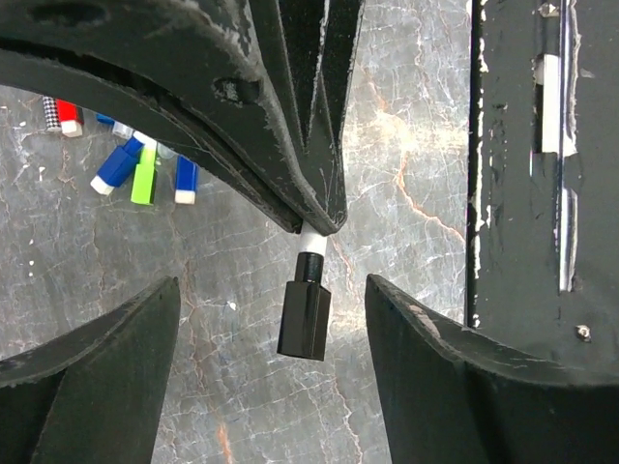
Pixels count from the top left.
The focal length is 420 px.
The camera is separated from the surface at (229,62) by 6 cm.
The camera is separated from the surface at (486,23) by 30 cm.
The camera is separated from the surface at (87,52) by 5 cm.
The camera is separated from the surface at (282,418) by 28 cm.
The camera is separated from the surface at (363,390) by 29 cm.
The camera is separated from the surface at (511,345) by 30 cm.
